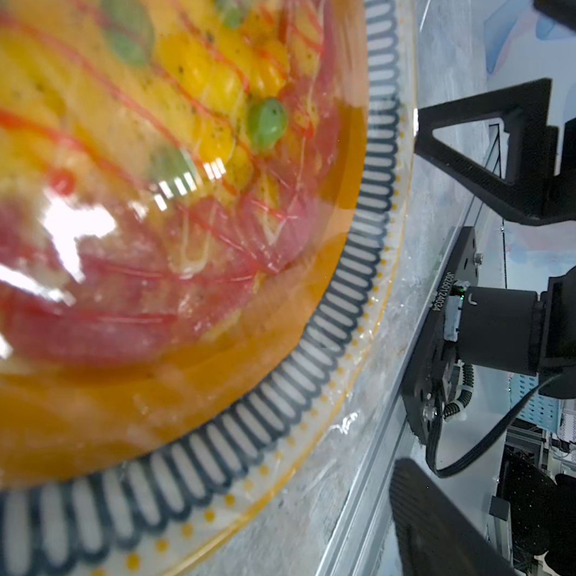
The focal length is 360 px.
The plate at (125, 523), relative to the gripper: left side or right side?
left

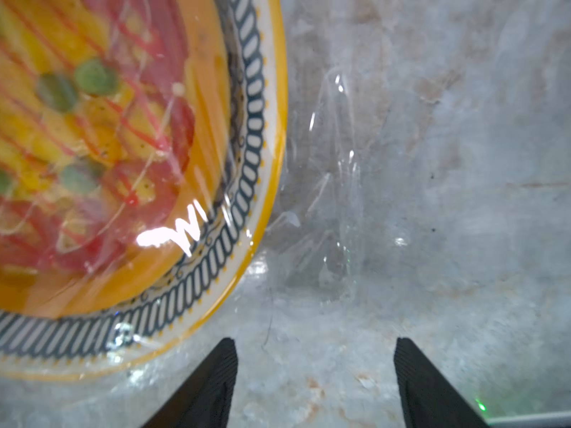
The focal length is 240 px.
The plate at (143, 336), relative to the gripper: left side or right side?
left

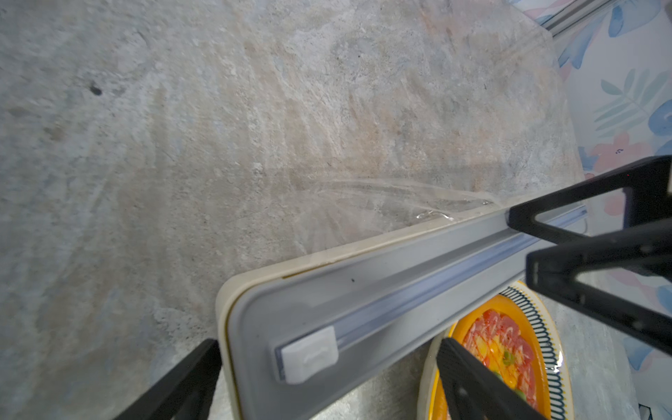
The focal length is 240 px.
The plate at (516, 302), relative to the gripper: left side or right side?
right

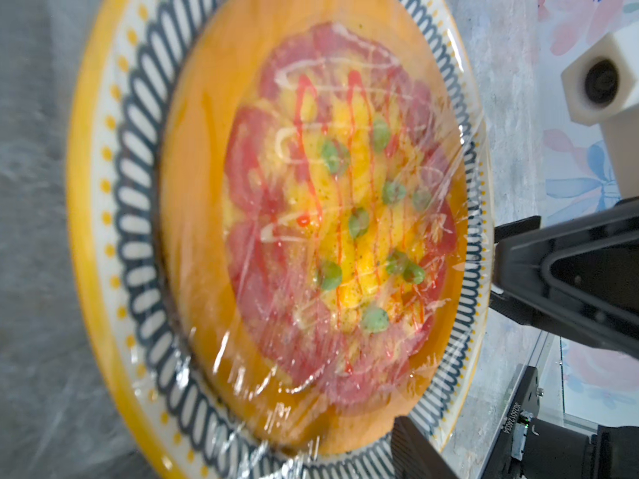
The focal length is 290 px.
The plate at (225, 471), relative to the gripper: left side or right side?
left

